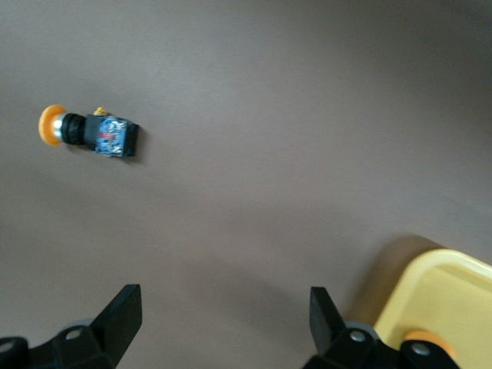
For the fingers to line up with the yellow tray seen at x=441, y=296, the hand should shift 8 inches to the right.
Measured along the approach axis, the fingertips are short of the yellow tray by 5 inches.
